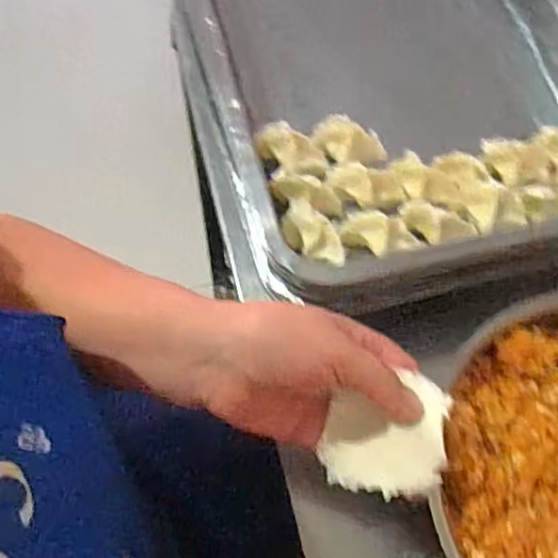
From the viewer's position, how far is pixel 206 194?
76.5cm

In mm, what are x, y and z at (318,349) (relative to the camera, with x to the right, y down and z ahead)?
(21, 37, 339)

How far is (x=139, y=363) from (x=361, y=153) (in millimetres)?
214

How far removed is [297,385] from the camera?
342 millimetres

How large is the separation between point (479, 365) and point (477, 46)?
0.34m

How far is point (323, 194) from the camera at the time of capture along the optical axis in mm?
434

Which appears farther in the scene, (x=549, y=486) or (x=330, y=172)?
(x=330, y=172)

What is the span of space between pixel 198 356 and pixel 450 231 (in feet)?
0.60

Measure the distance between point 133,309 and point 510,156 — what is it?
0.920ft

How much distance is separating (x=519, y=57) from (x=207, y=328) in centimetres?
41.6

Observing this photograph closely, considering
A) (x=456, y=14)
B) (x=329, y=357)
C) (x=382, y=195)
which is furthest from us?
(x=456, y=14)

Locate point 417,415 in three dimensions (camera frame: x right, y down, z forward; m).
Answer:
(0.077, 0.077, 0.361)

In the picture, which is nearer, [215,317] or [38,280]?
[215,317]

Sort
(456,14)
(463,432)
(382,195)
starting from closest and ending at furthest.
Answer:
(463,432), (382,195), (456,14)

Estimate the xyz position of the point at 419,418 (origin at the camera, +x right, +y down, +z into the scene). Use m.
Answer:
(0.079, 0.079, 0.363)

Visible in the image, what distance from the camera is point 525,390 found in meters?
0.41

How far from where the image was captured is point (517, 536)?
1.139 feet

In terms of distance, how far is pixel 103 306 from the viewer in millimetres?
371

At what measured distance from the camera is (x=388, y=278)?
393 millimetres

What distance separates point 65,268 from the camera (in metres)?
0.39

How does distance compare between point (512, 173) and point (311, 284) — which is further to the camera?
point (512, 173)

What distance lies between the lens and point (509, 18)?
1.898 ft

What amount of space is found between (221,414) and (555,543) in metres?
0.19
